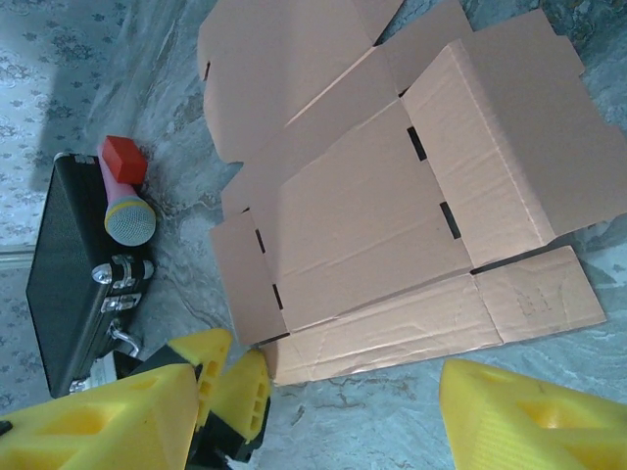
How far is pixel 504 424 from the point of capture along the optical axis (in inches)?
2.51

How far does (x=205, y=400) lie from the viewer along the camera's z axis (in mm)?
238

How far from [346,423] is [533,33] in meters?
0.250

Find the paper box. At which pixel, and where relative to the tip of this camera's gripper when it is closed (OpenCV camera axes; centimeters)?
(372, 215), offset (3.5, -4.8, 14.4)

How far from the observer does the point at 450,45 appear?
0.571 ft

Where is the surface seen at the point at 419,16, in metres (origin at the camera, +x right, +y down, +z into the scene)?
(0.059, -0.123, 0.213)

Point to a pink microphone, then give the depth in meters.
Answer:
[127, 201], 0.409 meters

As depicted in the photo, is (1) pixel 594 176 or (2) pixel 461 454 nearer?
(2) pixel 461 454

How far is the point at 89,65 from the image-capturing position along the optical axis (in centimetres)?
54.7

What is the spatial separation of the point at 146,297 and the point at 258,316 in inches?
8.88

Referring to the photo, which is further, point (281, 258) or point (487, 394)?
point (281, 258)

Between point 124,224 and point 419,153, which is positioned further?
point 124,224

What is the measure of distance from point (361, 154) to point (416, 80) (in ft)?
0.182

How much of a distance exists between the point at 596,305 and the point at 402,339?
0.327 feet

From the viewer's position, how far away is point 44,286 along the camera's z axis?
0.539m

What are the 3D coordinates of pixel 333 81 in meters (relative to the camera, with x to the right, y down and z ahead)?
(0.013, -0.103, 0.256)

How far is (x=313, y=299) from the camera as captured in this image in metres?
0.271

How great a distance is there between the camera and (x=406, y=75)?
219mm

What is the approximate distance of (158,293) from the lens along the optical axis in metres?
0.444
